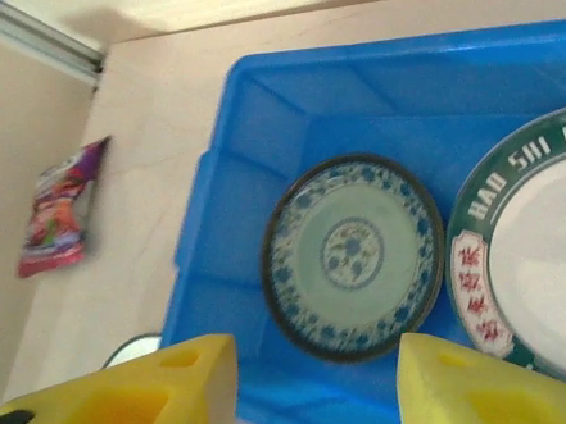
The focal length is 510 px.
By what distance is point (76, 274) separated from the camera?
612mm

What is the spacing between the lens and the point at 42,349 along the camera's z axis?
617mm

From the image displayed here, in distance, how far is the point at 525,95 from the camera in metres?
0.30

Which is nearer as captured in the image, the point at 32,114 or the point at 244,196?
the point at 244,196

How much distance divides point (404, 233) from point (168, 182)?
0.950 feet

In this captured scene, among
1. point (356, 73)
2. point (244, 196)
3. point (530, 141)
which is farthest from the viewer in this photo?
point (244, 196)

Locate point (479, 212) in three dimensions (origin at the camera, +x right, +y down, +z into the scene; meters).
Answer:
(0.125, 0.000, 0.315)

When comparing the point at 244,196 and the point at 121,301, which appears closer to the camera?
the point at 244,196

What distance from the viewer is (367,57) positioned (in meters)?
0.31

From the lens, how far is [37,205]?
24.77 inches

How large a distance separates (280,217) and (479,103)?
0.569 ft

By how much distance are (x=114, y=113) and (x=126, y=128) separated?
0.127ft

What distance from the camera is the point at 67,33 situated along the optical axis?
694mm

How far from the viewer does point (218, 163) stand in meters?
0.37

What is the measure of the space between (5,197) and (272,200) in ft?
1.44

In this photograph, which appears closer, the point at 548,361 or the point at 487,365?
the point at 487,365

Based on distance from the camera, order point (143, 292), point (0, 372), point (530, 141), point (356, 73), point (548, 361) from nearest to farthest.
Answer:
point (548, 361), point (530, 141), point (356, 73), point (143, 292), point (0, 372)

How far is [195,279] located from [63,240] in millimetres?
283

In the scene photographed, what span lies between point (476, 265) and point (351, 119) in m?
0.16

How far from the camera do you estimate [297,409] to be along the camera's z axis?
0.31 meters

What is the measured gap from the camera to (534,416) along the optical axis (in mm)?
70

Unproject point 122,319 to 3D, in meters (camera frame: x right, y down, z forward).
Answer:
(-0.166, 0.111, 0.542)

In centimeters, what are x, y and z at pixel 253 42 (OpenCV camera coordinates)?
(-3.1, -17.7, 51.9)
